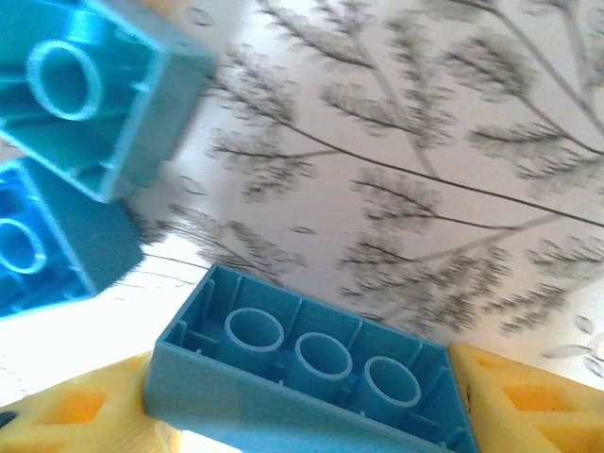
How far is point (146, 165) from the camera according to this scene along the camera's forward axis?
3.00 inches

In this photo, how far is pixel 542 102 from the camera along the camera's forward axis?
0.229 ft

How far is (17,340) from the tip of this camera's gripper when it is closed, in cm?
10.4

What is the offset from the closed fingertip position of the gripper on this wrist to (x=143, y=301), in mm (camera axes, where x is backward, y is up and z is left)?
(-14, 14, 48)

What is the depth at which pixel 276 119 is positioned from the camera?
0.08 m

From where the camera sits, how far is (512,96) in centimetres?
7.1

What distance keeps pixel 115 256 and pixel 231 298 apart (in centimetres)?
2.9

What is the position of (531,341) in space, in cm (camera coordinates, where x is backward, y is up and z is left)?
(-8.8, -2.8, -5.5)

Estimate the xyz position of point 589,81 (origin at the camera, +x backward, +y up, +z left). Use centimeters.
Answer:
(-6.7, 2.7, -5.3)

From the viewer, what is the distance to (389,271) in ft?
0.29

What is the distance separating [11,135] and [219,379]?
60 mm

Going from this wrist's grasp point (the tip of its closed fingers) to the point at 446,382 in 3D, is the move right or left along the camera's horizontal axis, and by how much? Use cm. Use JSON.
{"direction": "right", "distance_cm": 3.1}

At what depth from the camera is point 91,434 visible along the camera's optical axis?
5.7 cm

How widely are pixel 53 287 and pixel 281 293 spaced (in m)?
0.06

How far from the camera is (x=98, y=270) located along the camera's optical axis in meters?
0.08

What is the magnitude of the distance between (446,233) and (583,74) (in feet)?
0.13

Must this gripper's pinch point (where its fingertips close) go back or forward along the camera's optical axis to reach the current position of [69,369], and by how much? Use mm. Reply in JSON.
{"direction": "forward", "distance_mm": 31}

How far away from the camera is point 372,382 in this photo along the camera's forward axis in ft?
0.25

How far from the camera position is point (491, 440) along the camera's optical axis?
68 mm

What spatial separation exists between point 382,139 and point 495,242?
0.03 m

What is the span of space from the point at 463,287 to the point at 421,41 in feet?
0.18

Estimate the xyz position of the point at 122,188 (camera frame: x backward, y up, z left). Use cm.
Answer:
(-7.3, 0.8, 3.6)
